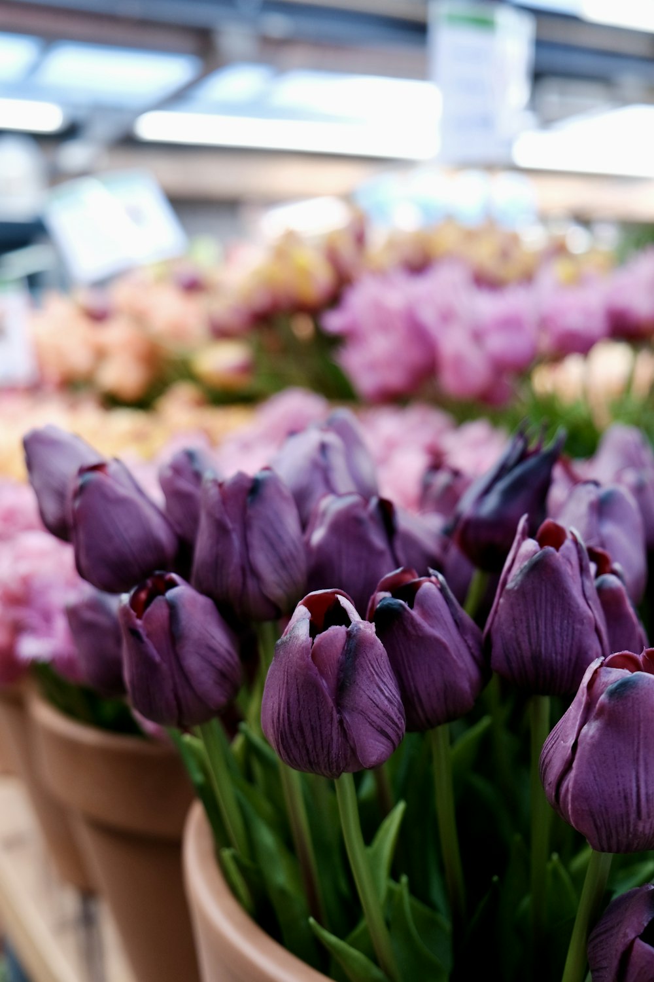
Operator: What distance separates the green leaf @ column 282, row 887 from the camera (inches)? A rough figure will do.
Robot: 26 inches.
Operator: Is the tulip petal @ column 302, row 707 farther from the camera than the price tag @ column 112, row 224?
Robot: No.
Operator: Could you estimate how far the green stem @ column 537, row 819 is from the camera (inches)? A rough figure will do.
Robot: 24 inches.
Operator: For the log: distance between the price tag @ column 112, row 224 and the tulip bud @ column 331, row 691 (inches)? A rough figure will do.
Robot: 75 inches.
